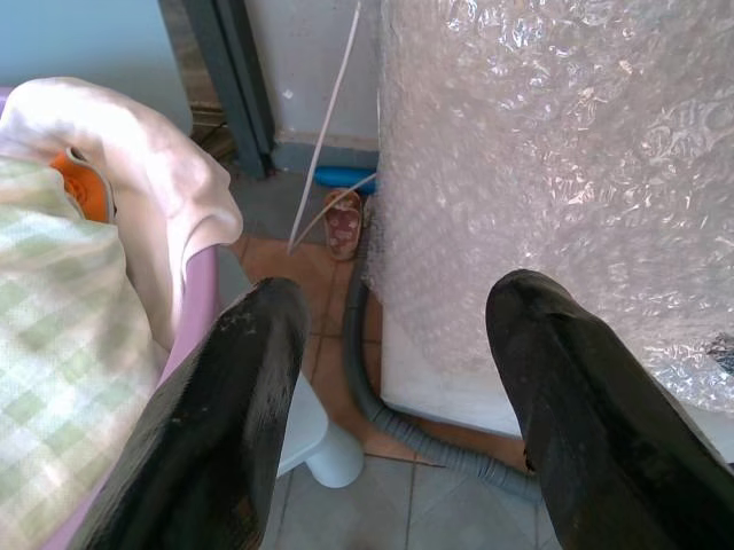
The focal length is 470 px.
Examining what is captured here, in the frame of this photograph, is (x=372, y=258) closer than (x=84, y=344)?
No

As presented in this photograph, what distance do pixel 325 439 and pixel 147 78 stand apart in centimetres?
39.6

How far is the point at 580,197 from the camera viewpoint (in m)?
0.18

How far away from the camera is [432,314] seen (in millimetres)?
290

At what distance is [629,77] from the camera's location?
146 millimetres

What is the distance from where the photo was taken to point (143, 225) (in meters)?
0.27

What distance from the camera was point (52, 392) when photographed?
20.0 centimetres

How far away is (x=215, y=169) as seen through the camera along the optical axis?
0.28m

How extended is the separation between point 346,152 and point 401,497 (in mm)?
633

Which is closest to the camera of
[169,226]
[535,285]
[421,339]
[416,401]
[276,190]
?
[535,285]

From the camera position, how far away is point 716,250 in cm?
18.3

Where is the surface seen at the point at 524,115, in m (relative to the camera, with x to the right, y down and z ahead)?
(0.055, -0.057, 0.166)

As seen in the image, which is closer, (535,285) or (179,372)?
(179,372)

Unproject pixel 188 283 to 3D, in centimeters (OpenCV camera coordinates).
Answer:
(-8.9, 0.5, 22.8)

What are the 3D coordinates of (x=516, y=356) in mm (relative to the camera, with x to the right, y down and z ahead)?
(28, 16, 89)

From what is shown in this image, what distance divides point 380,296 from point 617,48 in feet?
0.72

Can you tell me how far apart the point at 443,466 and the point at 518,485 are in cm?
12.0

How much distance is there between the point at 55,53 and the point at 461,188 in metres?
0.33

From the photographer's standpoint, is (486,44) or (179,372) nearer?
(179,372)

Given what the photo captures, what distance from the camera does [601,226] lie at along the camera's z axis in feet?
0.62

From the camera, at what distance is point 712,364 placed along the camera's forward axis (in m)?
0.24

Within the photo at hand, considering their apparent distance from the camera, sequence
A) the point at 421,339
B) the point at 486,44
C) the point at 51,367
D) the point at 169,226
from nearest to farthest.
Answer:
the point at 486,44, the point at 51,367, the point at 169,226, the point at 421,339

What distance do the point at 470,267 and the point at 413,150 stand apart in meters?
0.07
